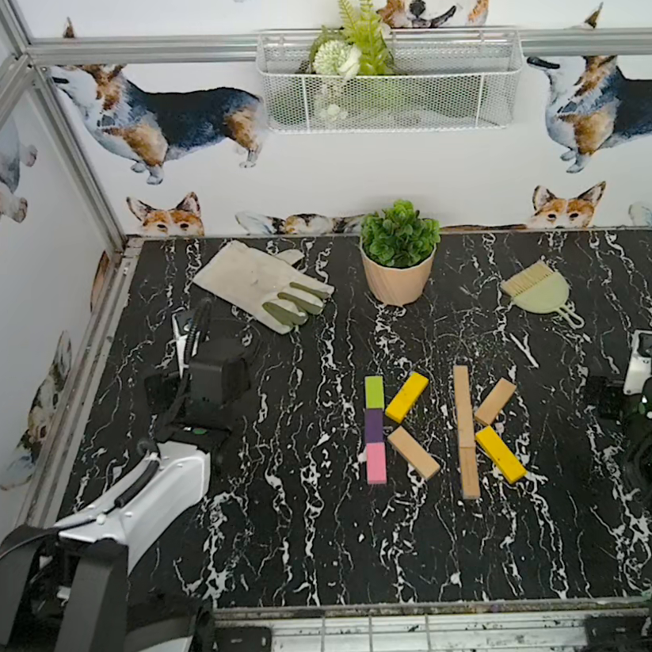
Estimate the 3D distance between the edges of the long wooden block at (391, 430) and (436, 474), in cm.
9.5
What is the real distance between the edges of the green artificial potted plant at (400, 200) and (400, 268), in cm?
12.0
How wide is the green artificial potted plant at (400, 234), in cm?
14.3
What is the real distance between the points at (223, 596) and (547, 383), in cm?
60.5
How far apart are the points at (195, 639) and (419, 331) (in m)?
0.598
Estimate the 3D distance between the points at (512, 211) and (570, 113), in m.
0.246
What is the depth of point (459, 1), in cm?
91.6
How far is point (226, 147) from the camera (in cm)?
110.9
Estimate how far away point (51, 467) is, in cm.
95.7
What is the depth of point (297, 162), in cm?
114.4
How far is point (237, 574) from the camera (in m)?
0.822
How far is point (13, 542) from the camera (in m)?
0.442
